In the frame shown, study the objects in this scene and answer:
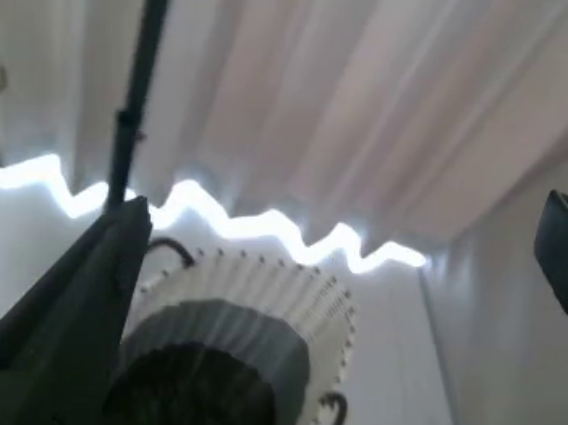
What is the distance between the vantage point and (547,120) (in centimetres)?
116.8

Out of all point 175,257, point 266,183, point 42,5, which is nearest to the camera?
point 175,257

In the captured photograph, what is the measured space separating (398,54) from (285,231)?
2.087ft

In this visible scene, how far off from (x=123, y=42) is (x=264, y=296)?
0.600m

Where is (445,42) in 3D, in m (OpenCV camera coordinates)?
(0.324, -0.340, 1.027)

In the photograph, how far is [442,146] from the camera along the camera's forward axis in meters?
1.258

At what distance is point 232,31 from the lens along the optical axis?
41.02 inches

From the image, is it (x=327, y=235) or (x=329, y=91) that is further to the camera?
(x=327, y=235)

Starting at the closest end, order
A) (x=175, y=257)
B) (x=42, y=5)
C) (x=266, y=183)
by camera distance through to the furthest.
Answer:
(x=175, y=257) < (x=42, y=5) < (x=266, y=183)

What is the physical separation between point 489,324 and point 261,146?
736mm

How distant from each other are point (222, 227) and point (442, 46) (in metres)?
0.750

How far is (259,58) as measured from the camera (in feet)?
3.592

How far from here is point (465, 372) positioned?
4.346 feet

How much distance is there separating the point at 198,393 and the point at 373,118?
0.721 metres

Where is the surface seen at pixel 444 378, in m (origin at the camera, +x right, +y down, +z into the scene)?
(0.433, 0.449, 1.375)

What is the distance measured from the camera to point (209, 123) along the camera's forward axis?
1267 mm

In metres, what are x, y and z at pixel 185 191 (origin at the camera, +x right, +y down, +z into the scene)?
(-0.271, -0.059, 1.455)

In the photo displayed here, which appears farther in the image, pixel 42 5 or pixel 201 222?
pixel 201 222

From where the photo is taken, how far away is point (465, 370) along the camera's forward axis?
1.326m

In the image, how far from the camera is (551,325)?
1141 mm

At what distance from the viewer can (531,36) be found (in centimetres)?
100.0

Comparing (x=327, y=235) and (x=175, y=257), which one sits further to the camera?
(x=327, y=235)

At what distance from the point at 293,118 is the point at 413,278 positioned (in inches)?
24.70
